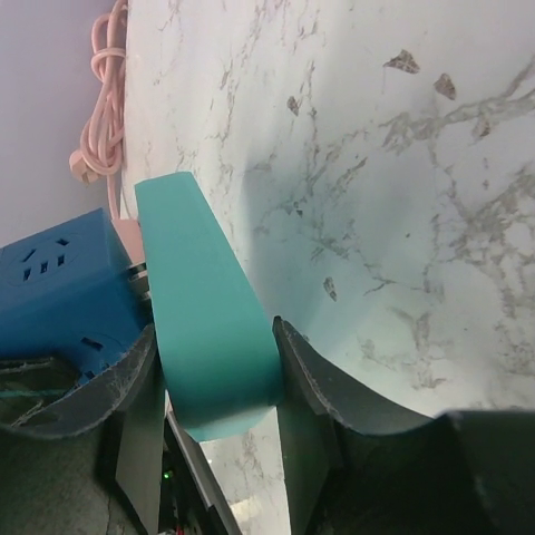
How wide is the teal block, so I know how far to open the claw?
To grasp the teal block, the gripper must open about 2.9 cm.

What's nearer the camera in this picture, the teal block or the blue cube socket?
Out of the teal block and the blue cube socket, closest to the camera is the teal block.

